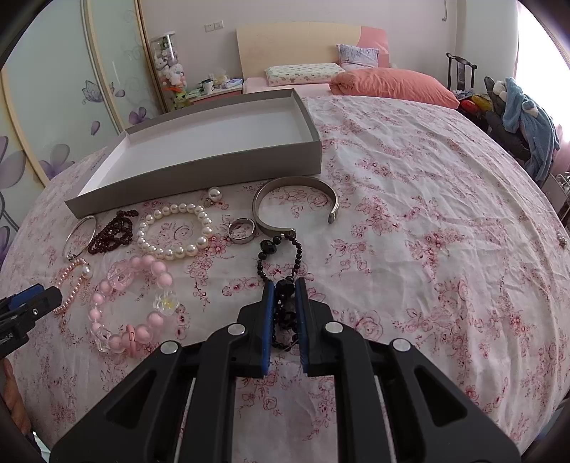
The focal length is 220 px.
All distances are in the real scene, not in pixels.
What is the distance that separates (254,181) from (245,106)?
200 mm

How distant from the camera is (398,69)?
3.028 ft

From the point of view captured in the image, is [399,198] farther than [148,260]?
Yes

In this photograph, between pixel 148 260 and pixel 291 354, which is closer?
pixel 291 354

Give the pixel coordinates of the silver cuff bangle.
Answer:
[296,203]

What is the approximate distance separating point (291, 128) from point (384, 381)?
0.279 m

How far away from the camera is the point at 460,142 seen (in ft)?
0.799

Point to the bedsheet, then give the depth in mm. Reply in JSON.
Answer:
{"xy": [428, 214], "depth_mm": 157}

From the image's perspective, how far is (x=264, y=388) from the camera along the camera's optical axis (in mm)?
92

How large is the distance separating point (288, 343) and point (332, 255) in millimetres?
64

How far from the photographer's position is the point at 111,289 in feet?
0.431

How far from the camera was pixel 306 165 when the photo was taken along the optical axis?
0.188m

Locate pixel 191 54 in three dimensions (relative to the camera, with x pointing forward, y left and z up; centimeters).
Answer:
(144.6, 88.7, 168.4)

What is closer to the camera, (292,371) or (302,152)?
(292,371)

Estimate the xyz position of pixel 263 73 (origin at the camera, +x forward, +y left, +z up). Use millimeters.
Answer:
(1668, 197, 1476)

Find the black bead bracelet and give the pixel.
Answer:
[281, 256]

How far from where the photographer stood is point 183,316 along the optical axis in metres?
0.122

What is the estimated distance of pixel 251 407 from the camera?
85 millimetres

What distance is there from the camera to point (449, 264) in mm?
125
